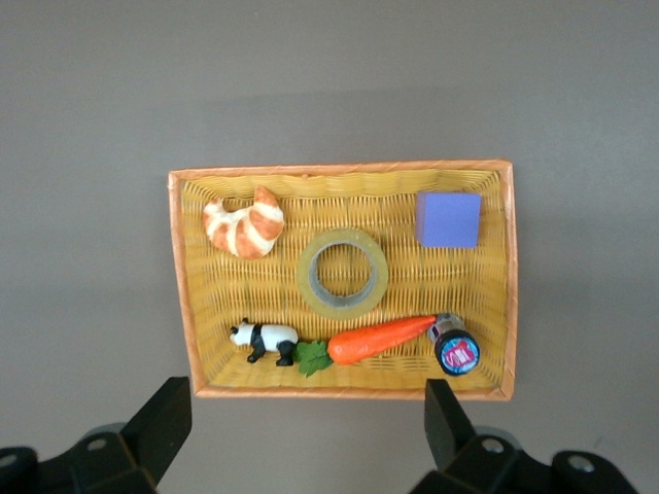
Would someone be mistaken to describe the basket near x=369, y=198 as smaller than the tape? -> Yes.
Is it false that the tape is bigger than the basket near x=369, y=198 in real life? -> Yes.
